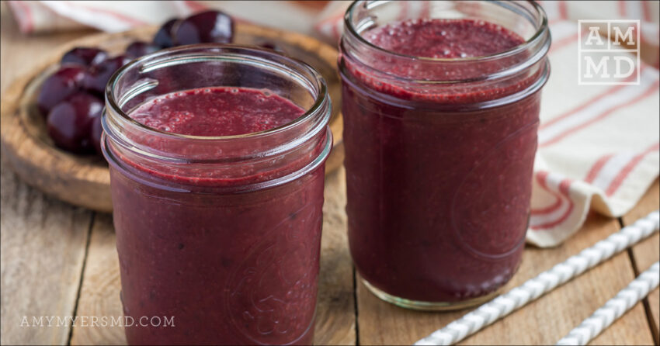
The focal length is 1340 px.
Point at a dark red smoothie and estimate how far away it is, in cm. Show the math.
Pixel: (438, 164)
Opposite edges: (435, 19), (438, 301)
Apparent span = sqrt((438 - 435)**2 + (301 - 19)**2) = 282 px
Real span ~ 9.5 cm
Distance = focal length * real span / apparent span = 1340 * 9.5 / 282 = 45.1 cm
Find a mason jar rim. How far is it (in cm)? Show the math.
Pixel: (228, 48)
Opposite edges: (105, 88), (326, 91)
Apparent span = sqrt((326 - 105)**2 + (91 - 88)**2) = 221 px
Real span ~ 6.6 cm
Distance = focal length * real span / apparent span = 1340 * 6.6 / 221 = 40.0 cm
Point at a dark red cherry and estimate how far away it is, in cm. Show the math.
Pixel: (205, 29)
Opposite edges: (174, 32), (233, 25)
Apparent span = sqrt((233 - 174)**2 + (32 - 25)**2) = 59 px
Real span ~ 2.5 cm
Distance = focal length * real span / apparent span = 1340 * 2.5 / 59 = 56.8 cm
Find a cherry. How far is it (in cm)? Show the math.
Pixel: (74, 122)
Opposite edges: (62, 148), (87, 93)
Apparent span = sqrt((87 - 62)**2 + (148 - 93)**2) = 60 px
Real span ~ 2.4 cm
Distance = focal length * real span / apparent span = 1340 * 2.4 / 60 = 53.6 cm
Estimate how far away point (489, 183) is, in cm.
44.5
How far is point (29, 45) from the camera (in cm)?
65.1
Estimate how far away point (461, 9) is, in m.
0.47
